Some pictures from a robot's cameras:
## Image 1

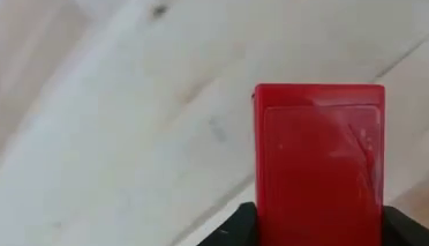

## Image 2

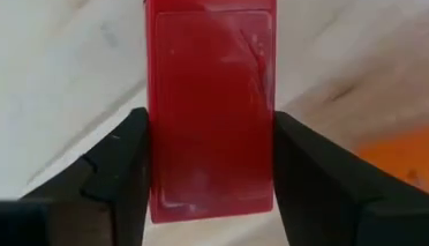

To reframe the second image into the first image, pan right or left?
left
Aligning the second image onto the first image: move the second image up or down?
down
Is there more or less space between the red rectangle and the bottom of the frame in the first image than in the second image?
less
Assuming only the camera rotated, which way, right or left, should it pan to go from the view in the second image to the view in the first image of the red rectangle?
left
